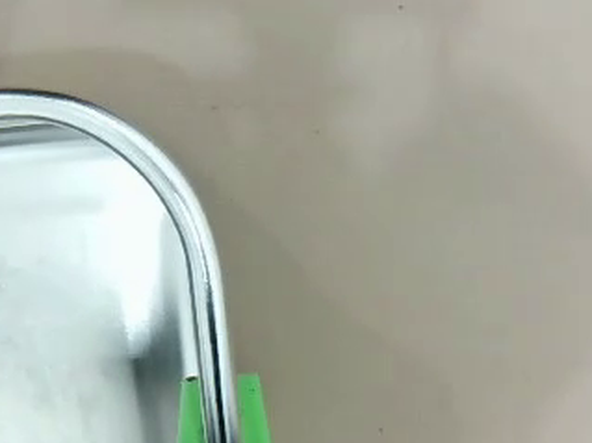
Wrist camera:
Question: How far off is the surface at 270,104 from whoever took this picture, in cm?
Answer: 14.5 centimeters

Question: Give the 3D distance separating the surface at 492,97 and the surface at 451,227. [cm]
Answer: 3.1 centimeters

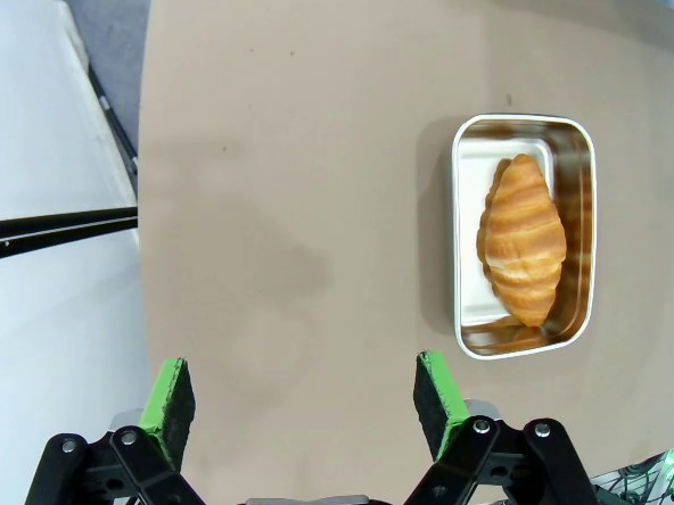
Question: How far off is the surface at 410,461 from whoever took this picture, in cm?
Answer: 38.3 centimeters

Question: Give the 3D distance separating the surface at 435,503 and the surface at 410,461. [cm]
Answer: 35.4 centimeters

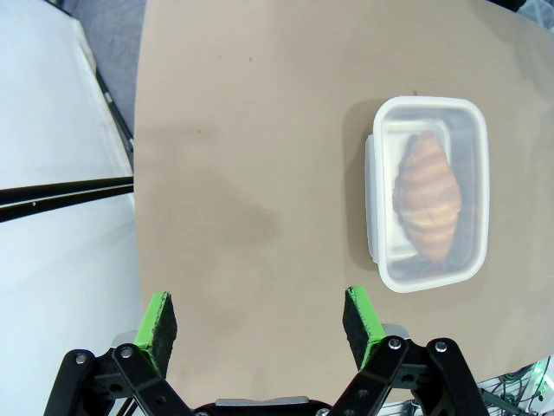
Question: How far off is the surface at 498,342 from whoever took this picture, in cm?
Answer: 38.4 centimeters

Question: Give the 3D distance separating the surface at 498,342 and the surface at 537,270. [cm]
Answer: 13.0 centimeters

